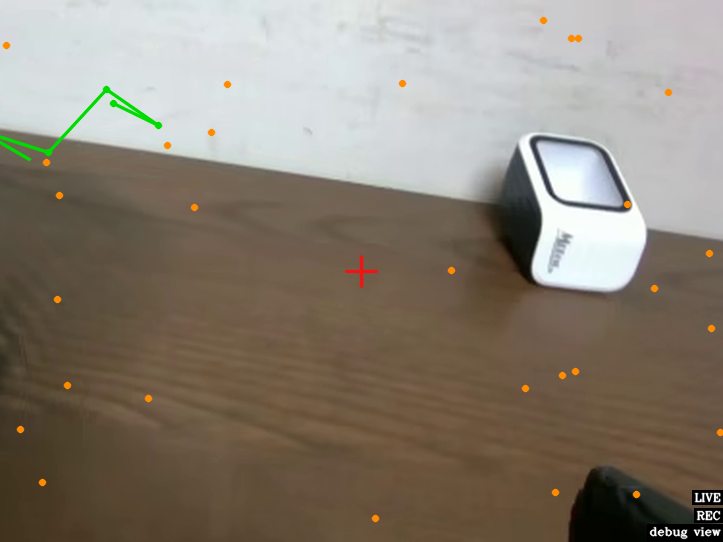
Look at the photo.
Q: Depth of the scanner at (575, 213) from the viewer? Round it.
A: The depth is 51 centimetres.
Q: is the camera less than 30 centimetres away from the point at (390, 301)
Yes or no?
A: no
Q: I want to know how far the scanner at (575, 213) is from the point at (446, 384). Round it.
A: Looks like 20 centimetres.
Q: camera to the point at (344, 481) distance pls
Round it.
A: Approximately 31 centimetres.
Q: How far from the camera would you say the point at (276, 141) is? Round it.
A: Around 60 centimetres.
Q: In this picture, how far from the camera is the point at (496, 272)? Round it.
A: Around 53 centimetres.
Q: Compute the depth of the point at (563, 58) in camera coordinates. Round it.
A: Maybe 59 centimetres.
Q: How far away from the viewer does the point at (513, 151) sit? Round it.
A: That's 57 centimetres.
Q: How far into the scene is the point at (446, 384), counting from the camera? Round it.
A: The camera is 39 centimetres from the point at (446, 384).
